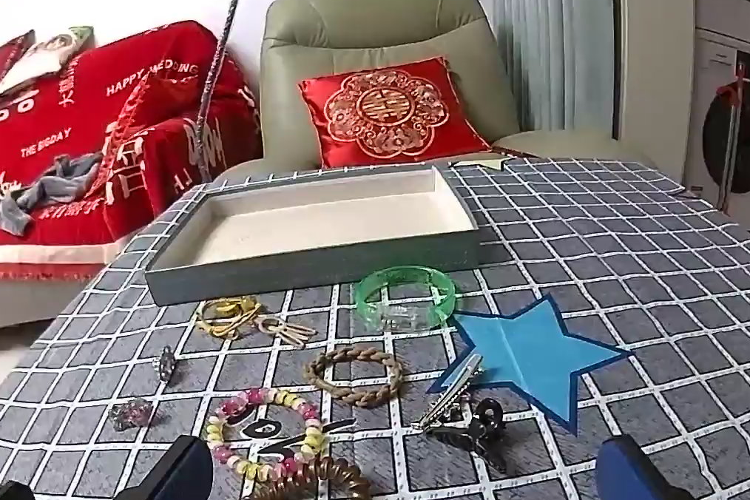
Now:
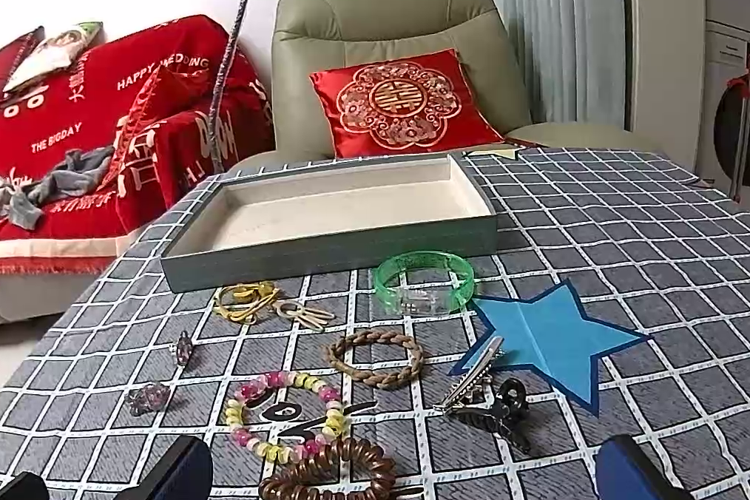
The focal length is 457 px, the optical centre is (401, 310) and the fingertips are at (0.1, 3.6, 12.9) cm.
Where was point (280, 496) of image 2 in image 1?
out of view
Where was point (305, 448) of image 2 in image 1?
[283, 466]
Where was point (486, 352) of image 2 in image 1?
[465, 370]
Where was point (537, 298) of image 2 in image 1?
[518, 314]
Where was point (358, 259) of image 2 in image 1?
[340, 274]
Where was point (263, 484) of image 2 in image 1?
out of view
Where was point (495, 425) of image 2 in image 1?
[471, 444]
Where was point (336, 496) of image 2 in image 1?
out of view
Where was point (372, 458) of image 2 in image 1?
[349, 478]
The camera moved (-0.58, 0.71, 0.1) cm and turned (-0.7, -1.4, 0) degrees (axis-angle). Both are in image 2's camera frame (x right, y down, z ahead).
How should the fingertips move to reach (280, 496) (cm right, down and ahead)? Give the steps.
Match in image 1: out of view, so can't triangulate
Depth: about 18.9 cm
Right of the camera: about -5.5 cm
Down from the camera: about 8.4 cm
From the fingertips = (right, down, depth) - fingertips = (-5.5, 8.4, 18.9) - (0.1, 3.6, 12.9) = (-5.6, 4.8, 6.0) cm
If I closed now, would that point be between the fingertips? no
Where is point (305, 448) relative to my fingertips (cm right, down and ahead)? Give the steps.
Match in image 1: (283, 466)
Lens distortion: too large to triangulate
Depth: about 21.3 cm
Right of the camera: about -4.7 cm
Down from the camera: about 6.8 cm
From the fingertips = (right, down, depth) - fingertips = (-4.7, 6.8, 21.3) - (0.1, 3.6, 12.9) = (-4.8, 3.2, 8.4) cm
If I closed now, would that point be between the fingertips? no
